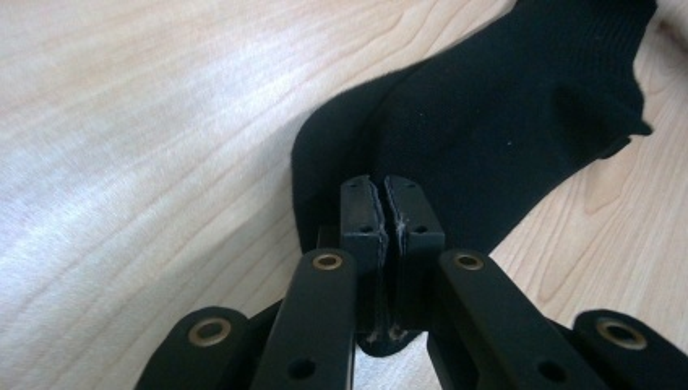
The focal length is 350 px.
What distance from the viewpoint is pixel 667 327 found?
0.167 m

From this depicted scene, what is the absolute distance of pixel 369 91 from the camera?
0.437 ft

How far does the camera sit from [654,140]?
0.706 ft

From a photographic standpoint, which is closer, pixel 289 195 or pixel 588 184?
pixel 289 195

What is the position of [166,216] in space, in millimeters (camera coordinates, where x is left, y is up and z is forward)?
(51, -6, 101)

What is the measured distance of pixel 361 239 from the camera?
7.7cm

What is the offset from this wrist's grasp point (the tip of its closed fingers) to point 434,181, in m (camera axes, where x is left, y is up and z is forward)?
(-0.023, 0.013, 0.013)

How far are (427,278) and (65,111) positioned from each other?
0.357ft

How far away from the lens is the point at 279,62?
13.1 centimetres

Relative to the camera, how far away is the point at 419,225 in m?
0.080

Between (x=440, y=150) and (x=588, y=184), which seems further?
(x=588, y=184)

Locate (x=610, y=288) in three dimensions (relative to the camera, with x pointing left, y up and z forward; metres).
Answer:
(-0.123, -0.043, 0.161)

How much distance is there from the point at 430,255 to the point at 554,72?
0.162 metres

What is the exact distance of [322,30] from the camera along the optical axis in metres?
0.143

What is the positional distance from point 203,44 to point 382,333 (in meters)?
0.110

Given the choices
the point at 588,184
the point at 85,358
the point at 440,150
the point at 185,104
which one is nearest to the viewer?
the point at 85,358

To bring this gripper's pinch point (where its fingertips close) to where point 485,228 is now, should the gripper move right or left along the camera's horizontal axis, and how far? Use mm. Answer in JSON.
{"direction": "right", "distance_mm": 44}

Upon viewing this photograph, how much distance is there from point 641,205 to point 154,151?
0.235 m

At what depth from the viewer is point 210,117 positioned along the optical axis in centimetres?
11.5

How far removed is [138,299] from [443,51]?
158 millimetres

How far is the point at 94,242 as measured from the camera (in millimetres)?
93

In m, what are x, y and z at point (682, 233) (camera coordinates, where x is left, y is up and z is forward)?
(-0.189, -0.021, 0.196)

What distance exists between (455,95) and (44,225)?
5.73 inches

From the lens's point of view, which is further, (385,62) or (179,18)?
(385,62)

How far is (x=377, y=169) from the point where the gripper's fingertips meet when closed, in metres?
0.016

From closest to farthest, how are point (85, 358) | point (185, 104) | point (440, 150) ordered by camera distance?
point (85, 358)
point (185, 104)
point (440, 150)

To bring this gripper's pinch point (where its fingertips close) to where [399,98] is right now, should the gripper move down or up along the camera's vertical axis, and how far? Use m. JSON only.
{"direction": "up", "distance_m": 0.043}
